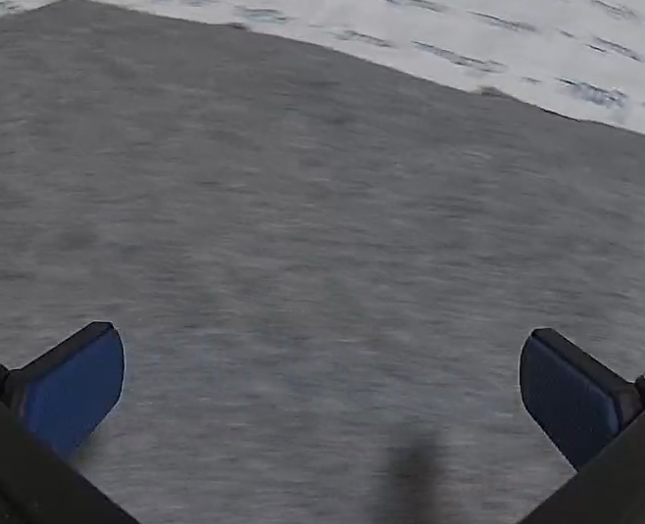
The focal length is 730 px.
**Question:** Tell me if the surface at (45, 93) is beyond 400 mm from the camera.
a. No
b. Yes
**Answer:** a. No

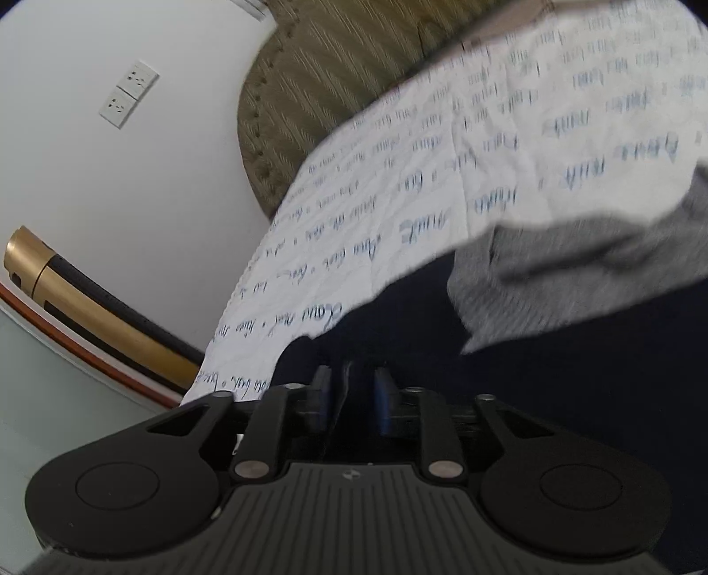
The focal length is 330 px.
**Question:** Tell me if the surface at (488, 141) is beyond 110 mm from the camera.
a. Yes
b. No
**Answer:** a. Yes

